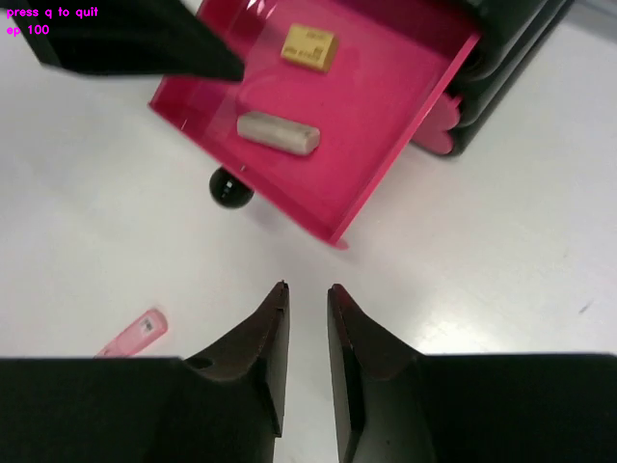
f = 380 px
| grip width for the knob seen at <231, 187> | 29 millimetres. |
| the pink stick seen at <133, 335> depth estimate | 363 millimetres. |
